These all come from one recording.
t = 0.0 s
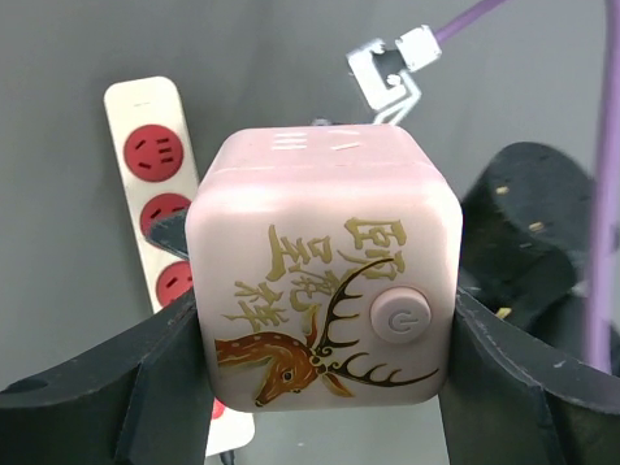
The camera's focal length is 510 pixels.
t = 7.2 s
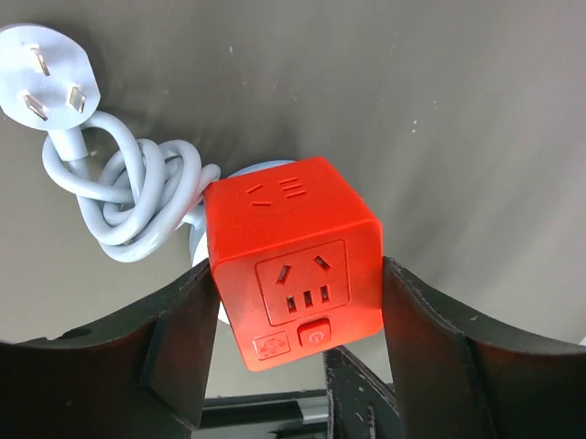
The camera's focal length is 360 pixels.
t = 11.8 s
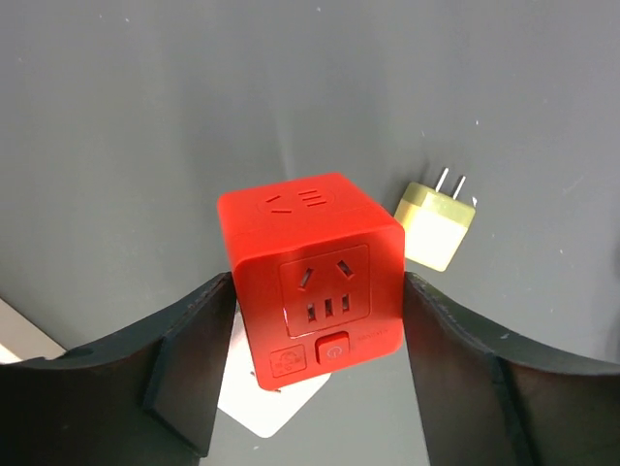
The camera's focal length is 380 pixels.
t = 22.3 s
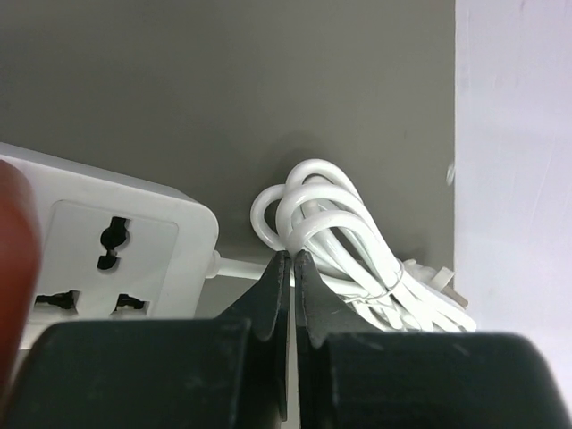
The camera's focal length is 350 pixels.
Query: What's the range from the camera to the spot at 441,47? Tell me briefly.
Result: Around 0.219 meters.
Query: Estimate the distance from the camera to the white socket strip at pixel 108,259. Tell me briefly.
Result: 0.100 meters or so.
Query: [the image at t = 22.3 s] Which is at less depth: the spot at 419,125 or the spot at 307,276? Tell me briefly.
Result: The spot at 307,276, by the look of it.
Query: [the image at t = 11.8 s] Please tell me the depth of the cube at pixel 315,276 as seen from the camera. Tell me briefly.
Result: Around 0.124 meters.
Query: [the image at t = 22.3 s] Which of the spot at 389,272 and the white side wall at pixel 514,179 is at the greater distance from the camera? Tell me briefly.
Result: The white side wall at pixel 514,179.
